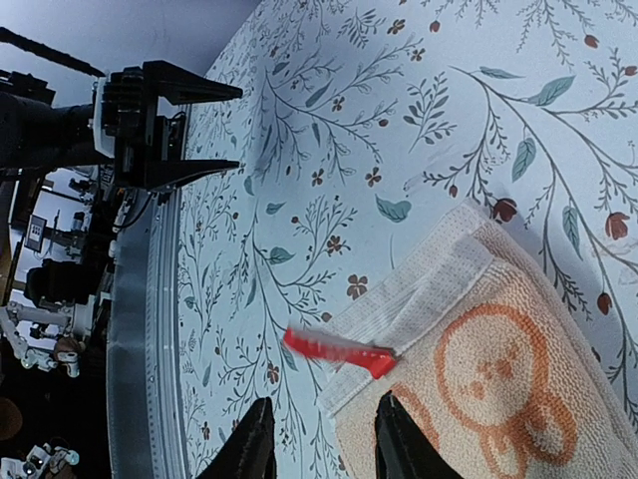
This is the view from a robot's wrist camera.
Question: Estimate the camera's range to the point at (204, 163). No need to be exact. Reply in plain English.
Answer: The depth is 253 mm.

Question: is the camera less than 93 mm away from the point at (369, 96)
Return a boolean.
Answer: false

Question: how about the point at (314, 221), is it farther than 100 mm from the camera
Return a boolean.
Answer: true

